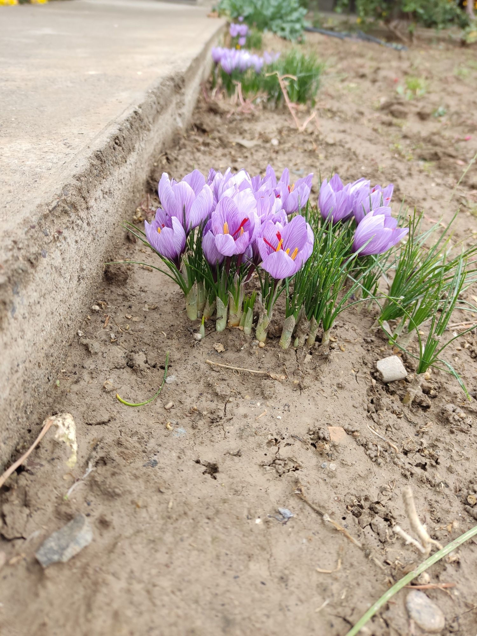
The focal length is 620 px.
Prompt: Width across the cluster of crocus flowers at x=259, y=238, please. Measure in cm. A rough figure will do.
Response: 17

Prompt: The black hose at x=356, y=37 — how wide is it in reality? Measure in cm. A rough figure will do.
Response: 2

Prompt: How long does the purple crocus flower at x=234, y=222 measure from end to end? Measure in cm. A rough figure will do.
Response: 4

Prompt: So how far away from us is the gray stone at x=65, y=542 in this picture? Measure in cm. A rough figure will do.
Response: 33

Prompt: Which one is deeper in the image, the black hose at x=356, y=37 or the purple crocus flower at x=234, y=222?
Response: black hose

